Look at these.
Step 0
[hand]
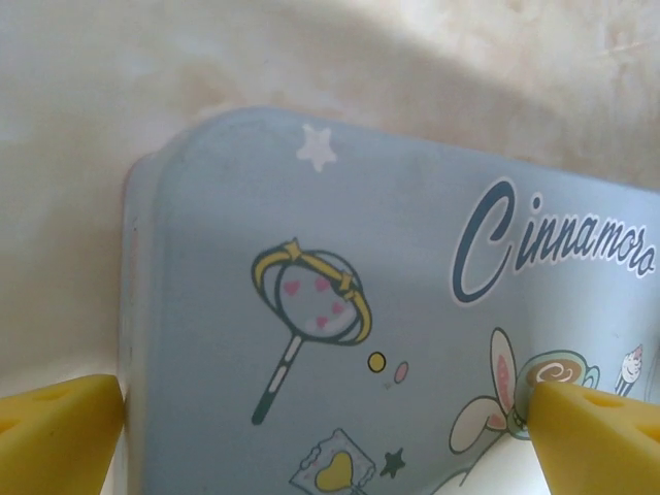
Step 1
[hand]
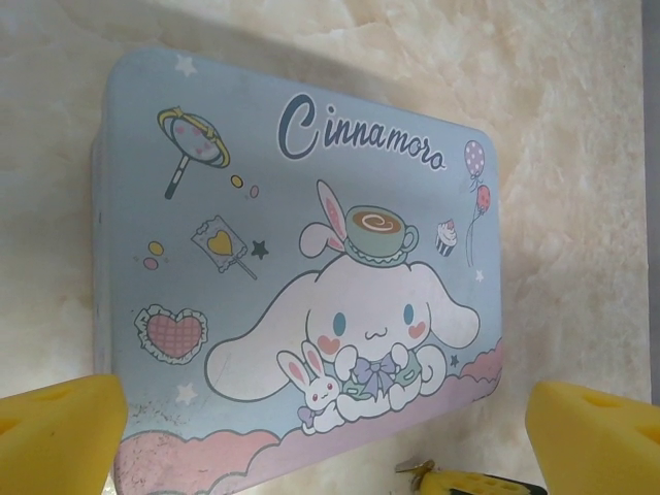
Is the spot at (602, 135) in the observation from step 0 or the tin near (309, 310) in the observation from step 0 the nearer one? The tin near (309, 310) in the observation from step 0.
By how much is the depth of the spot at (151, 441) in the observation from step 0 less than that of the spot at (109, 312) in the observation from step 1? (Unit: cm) 3.9 centimetres.
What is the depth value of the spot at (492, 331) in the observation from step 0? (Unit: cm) 8.9 centimetres.
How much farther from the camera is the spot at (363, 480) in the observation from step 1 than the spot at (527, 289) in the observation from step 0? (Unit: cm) 15.4 centimetres.
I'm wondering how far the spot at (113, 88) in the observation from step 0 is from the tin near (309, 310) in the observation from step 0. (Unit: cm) 8.2 centimetres.
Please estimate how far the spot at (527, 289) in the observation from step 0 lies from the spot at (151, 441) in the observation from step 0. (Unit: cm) 8.1 centimetres.
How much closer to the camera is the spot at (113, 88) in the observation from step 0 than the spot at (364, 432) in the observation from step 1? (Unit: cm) 4.4 centimetres.
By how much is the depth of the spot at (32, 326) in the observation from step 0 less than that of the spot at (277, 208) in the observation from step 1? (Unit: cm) 2.6 centimetres.
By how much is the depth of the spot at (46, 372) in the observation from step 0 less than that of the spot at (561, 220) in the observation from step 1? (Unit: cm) 29.0 centimetres.
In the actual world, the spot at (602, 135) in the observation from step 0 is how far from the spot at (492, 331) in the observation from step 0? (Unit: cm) 20.5 centimetres.
